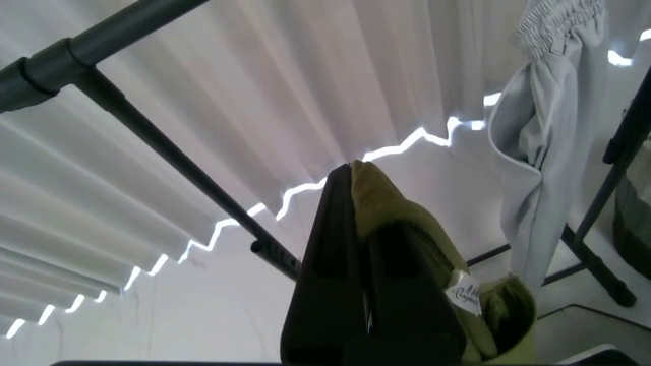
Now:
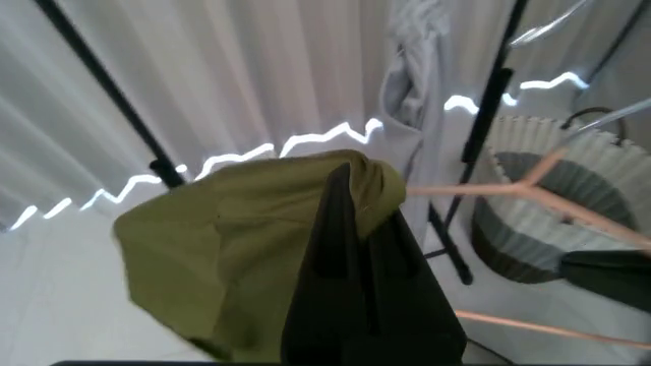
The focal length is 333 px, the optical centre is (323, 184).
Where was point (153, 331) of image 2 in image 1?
out of view
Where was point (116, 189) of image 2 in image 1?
[205, 238]
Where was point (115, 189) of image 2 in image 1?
[204, 238]
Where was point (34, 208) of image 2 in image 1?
[138, 268]
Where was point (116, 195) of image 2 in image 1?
[206, 244]
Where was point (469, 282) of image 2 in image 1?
[629, 303]
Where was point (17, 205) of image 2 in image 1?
[126, 268]
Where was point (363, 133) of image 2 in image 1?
[445, 135]
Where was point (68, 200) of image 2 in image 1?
[165, 256]
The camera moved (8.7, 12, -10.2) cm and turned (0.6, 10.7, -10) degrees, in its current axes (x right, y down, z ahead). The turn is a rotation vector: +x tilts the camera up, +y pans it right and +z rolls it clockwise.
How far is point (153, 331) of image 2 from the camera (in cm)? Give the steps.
Match in image 1: out of view, so can't triangulate
Depth ≈ 117.1 cm
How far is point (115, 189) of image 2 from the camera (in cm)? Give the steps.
Match in image 1: (204, 238)
Lens distortion: small
Without the rotation = (204, 238) rotated by (-0.6, -10.7, 10) degrees = (119, 217)
Disparity in y = 217 - 189 = 28 px
Pixels from centre = 217 - 184 = 33 px
Depth = (focal length × move down - pixels from centre × move ahead) / disparity = (333 × 12 - 33 × (-10.2)) / 28 = (3996 - (-336.6)) / 28 = 4332.6 / 28 = 154.7 cm
